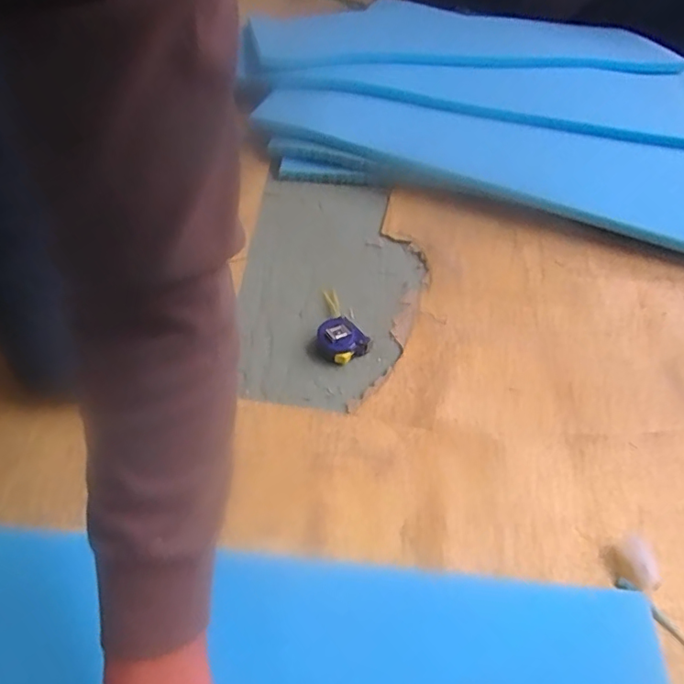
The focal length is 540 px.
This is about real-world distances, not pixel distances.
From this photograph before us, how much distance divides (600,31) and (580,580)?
4.087ft

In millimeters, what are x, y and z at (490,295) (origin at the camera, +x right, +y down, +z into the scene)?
(209, -65, 768)

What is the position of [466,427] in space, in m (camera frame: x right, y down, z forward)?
(0.144, 0.099, 0.628)

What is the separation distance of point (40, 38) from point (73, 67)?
1.4cm

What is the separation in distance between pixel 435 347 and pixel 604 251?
14.08 inches

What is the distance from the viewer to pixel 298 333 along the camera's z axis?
71.5 centimetres

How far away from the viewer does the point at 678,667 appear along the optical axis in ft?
1.55

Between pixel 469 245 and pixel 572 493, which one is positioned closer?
pixel 572 493

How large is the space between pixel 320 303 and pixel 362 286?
0.07m

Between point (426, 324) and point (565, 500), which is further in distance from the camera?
point (426, 324)

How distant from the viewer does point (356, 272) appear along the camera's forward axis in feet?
2.65

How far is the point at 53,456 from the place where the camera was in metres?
0.58

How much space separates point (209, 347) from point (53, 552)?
0.35 metres

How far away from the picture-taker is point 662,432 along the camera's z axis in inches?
24.84

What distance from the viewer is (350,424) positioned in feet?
2.01

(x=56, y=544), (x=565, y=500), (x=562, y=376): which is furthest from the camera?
(x=562, y=376)

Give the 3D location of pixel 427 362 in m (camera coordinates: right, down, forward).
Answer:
(0.107, 0.026, 0.681)

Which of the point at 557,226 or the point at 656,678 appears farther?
the point at 557,226

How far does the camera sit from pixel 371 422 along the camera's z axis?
0.62 metres

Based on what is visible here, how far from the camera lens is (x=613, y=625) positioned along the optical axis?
0.46m

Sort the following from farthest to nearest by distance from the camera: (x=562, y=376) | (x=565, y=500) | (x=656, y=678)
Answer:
(x=562, y=376), (x=565, y=500), (x=656, y=678)

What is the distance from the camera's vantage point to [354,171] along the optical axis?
944mm

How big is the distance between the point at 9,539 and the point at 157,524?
0.31 meters
